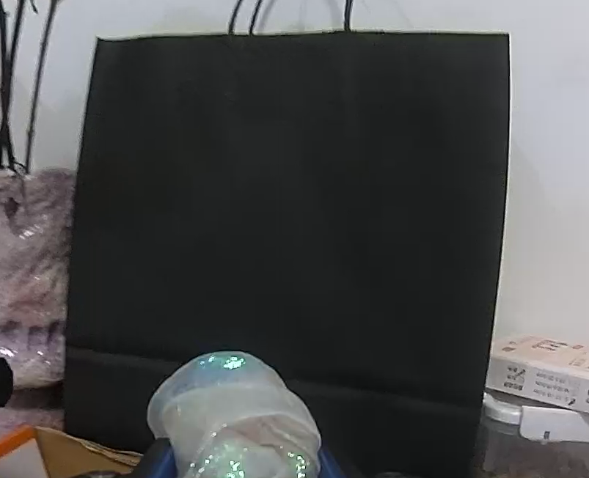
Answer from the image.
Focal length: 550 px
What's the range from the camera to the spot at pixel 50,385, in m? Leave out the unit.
0.34
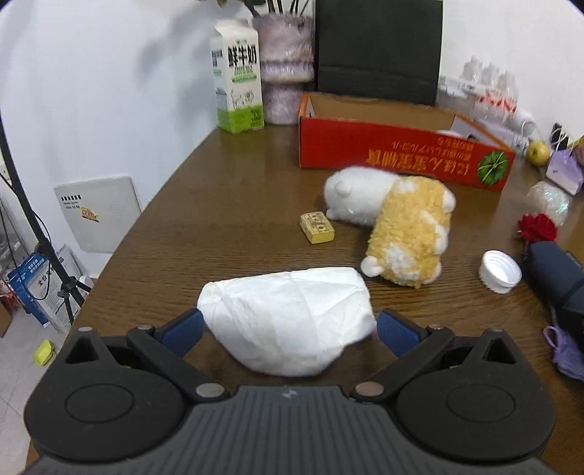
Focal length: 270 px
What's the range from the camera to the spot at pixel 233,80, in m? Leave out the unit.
0.42
